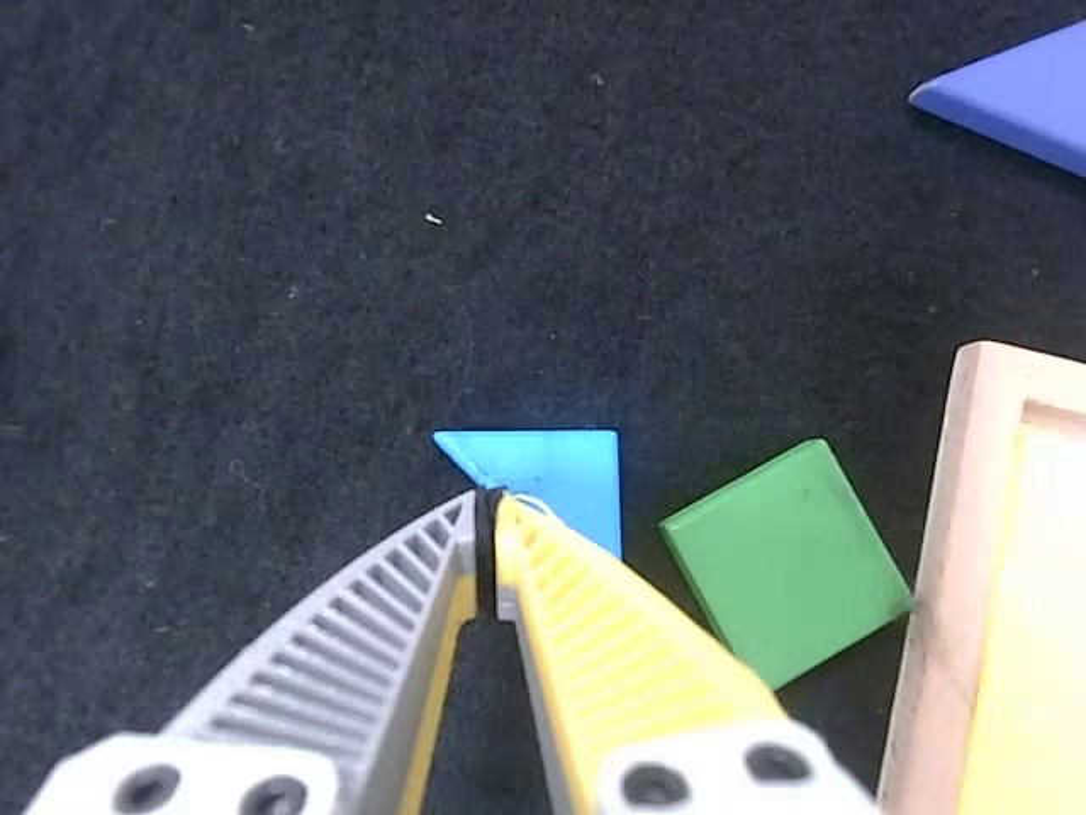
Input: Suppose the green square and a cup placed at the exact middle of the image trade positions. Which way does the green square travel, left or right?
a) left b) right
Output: a
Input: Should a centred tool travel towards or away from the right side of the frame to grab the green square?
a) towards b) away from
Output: a
